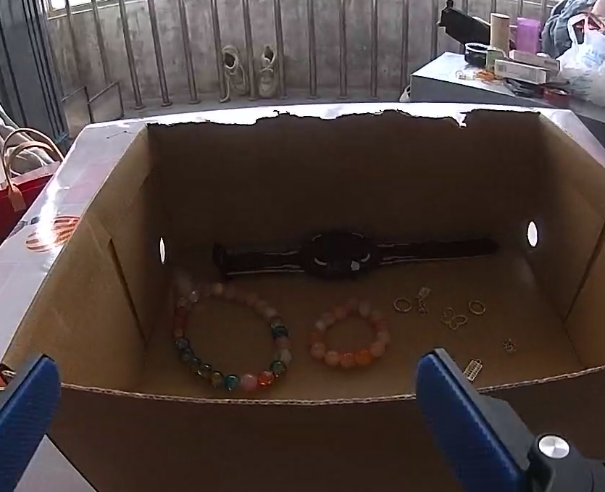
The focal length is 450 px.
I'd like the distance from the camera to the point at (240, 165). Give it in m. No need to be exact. 0.30
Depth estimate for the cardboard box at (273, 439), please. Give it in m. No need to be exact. 0.13
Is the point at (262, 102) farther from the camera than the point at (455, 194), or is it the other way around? point at (262, 102)
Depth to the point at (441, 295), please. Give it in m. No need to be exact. 0.30
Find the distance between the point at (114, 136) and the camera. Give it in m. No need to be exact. 0.54
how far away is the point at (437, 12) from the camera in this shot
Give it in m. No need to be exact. 1.79
